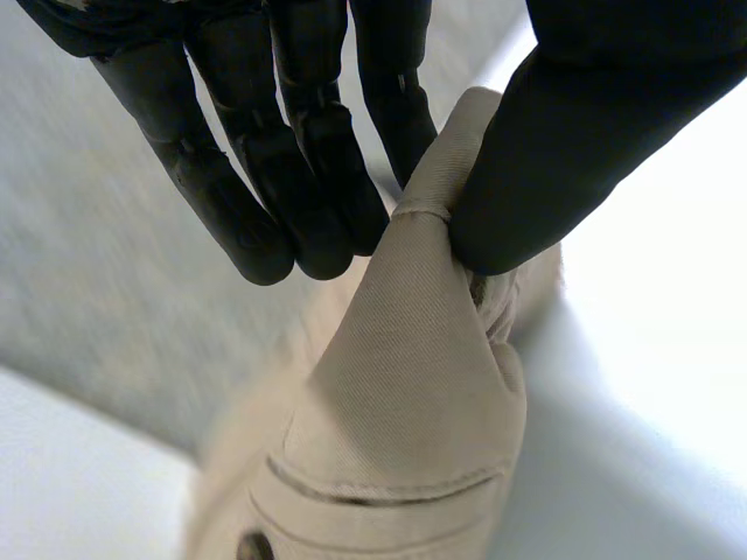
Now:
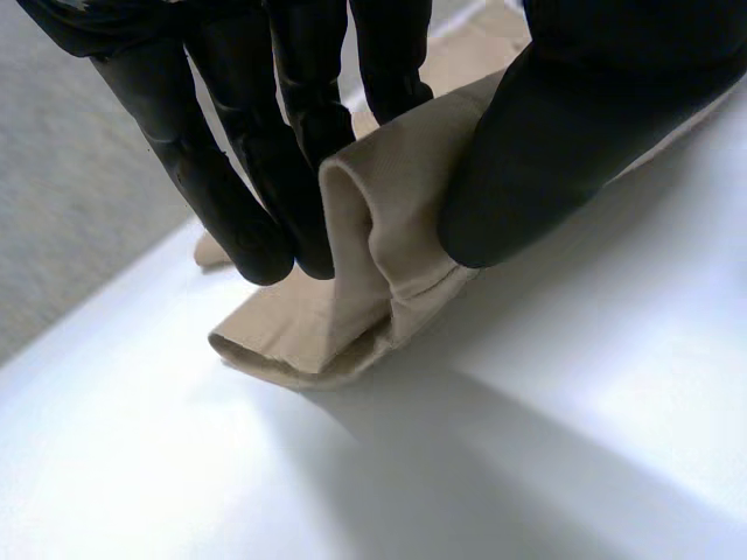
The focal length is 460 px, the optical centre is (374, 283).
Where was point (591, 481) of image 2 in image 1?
out of view
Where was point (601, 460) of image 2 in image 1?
out of view
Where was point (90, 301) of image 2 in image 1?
[349, 271]
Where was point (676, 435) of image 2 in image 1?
out of view
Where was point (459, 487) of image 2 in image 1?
out of view
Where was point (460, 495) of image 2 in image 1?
out of view
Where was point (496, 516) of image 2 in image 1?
out of view
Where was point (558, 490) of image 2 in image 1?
out of view
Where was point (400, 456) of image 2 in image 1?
out of view
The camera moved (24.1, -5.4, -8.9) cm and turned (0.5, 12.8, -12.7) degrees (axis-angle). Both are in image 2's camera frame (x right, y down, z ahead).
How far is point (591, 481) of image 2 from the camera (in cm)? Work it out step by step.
Match in image 1: out of view, so can't triangulate
Depth by eye: about 18.8 cm
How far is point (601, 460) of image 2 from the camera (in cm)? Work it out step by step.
Match in image 1: out of view, so can't triangulate
Depth by eye: about 19.2 cm
